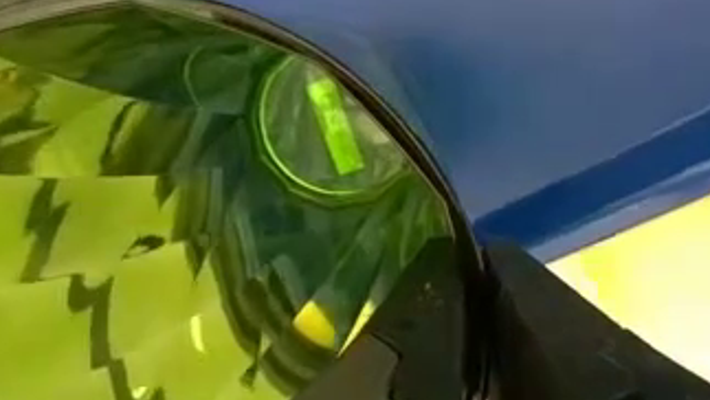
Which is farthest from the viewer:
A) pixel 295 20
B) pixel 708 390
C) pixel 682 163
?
pixel 295 20

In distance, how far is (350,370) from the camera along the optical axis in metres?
0.07

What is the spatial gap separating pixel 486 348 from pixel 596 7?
165 mm

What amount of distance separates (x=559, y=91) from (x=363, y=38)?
0.08 m

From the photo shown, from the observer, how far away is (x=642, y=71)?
0.22 meters

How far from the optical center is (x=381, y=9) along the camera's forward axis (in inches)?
10.27

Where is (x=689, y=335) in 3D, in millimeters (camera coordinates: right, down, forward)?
(111, 45, 231)

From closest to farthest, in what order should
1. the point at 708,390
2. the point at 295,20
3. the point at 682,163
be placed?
the point at 708,390, the point at 682,163, the point at 295,20

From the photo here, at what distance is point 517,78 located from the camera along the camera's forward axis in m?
0.24

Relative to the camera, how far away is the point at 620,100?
0.23m

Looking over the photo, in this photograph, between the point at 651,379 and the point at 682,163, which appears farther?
the point at 682,163

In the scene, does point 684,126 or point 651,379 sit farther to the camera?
point 684,126

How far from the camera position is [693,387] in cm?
6.1

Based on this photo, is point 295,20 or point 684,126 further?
point 295,20

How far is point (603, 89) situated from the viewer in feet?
0.75

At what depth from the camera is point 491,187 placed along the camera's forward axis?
25.5 centimetres

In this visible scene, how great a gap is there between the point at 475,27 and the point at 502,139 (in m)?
0.04

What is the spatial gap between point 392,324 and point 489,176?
0.602 feet

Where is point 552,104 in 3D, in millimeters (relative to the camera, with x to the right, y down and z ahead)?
(68, -33, 238)

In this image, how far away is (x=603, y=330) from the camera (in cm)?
7.3

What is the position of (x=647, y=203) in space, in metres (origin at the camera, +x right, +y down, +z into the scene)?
(0.089, 0.001, 0.211)

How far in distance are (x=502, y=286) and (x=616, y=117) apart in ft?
0.53

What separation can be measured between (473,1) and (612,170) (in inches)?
2.97
